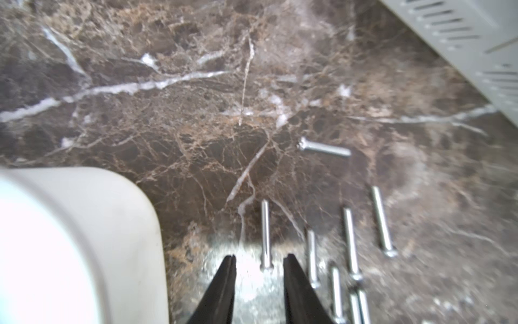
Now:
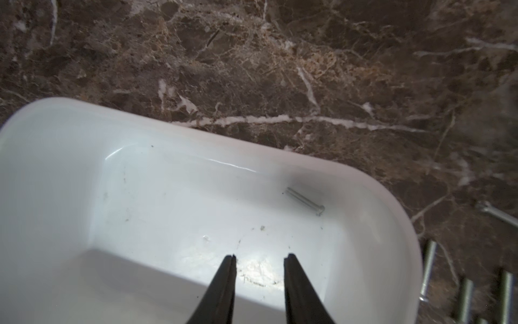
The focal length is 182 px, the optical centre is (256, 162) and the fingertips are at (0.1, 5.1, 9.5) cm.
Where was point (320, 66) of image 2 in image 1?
[73, 21]
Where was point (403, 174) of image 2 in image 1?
[214, 132]
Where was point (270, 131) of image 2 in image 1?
[36, 125]
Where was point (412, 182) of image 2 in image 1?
[227, 139]
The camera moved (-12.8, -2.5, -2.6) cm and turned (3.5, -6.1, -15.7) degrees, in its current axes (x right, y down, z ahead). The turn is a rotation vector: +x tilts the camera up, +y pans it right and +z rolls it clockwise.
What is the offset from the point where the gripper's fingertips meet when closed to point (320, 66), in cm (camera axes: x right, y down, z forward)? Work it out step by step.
Same point in image 1: (73, 21)
Lens distortion: small
With the camera's turn undone = (73, 21) rotated by (-3.5, 6.1, 15.7) degrees = (152, 12)
Parallax in x = 152 - 320 = -168 px
Pixels from centre = 152 - 256 = -104 px
Depth = (focal length * move right - pixels from centre * move ahead) / parallax = (182 * (-12.8) - (-104) * (-2.6)) / (-168) = (-2329.6 - 270.4) / (-168) = -2600 / (-168) = 15.5 cm
Right of the camera: about 5.4 cm
Down from the camera: about -7.6 cm
Offset = (right, down, depth) - fingertips = (5.4, -7.6, 15.5) - (0.1, 5.1, 9.5) = (5.3, -12.7, 6.0) cm
Would the fingertips close on that exact spot? no
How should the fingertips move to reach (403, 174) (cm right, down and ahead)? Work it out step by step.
Same point in image 1: (214, 132)
Lens distortion: small
With the camera's turn undone = (214, 132) rotated by (-3.5, 6.1, 15.7) degrees = (242, 136)
Parallax in x = 242 - 403 = -161 px
Pixels from centre = 242 - 256 = -14 px
Depth = (focal length * move right - pixels from centre * move ahead) / parallax = (182 * (-12.8) - (-14) * (-2.6)) / (-161) = (-2329.6 - 36.4) / (-161) = -2366 / (-161) = 14.7 cm
Right of the camera = (x - centre x) * depth / focal length = (403 - 256) * 14.7 / 182 = 11.9 cm
Down from the camera = (y - centre y) * depth / focal length = (174 - 162) * 14.7 / 182 = 1.0 cm
Offset = (right, down, depth) - fingertips = (11.9, 1.0, 14.7) - (0.1, 5.1, 9.5) = (11.8, -4.1, 5.2) cm
Would the fingertips close on that exact spot? no
